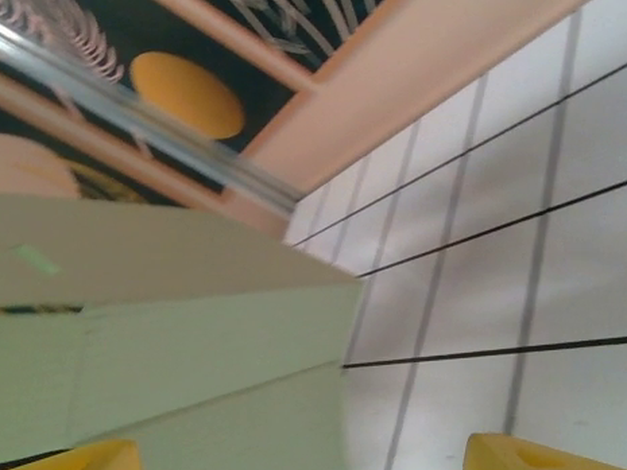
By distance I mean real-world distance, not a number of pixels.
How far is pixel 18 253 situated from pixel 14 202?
0.050 m

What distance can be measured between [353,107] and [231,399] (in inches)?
22.24

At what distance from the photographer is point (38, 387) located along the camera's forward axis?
0.401 feet

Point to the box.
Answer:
(128, 345)

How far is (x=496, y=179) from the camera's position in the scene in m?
0.432

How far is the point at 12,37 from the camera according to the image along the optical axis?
0.775 meters

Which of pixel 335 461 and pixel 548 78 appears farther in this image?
pixel 548 78

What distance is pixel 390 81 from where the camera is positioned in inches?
25.17

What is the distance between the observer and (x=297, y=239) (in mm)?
784

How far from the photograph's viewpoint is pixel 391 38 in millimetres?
586

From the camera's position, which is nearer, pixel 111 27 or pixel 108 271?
pixel 108 271

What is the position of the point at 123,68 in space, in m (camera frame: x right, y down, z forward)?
(-0.278, -0.243, 0.779)

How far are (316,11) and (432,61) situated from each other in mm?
136

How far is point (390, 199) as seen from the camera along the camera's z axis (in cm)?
58.2

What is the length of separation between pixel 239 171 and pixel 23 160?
32.6 cm

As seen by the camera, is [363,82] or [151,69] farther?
[151,69]

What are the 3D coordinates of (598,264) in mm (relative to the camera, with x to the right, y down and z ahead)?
(161, 17, 308)

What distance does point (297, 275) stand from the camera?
8.63 inches
